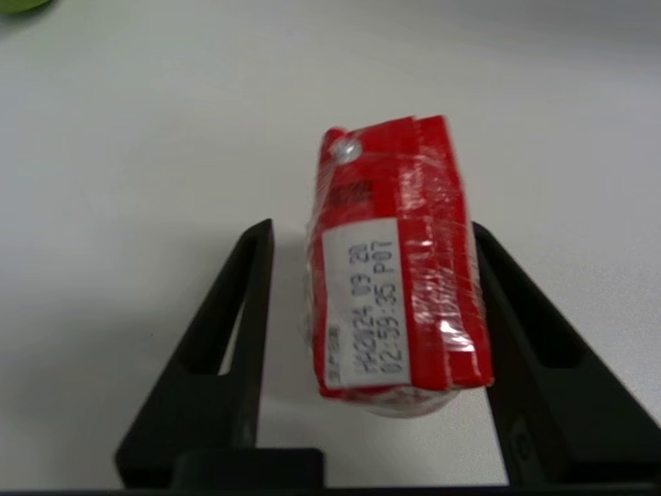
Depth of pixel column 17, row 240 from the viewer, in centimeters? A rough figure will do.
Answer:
Approximately 18cm.
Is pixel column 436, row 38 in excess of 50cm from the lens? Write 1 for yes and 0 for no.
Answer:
0
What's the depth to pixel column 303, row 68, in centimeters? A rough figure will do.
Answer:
Somewhere near 20cm.
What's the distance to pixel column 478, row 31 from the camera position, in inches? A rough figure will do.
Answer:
Pixel column 478, row 31 sits about 8in away.
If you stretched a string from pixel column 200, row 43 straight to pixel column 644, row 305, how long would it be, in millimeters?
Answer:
Straight line: 212mm.
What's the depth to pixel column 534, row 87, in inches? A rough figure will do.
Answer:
7in from the camera.
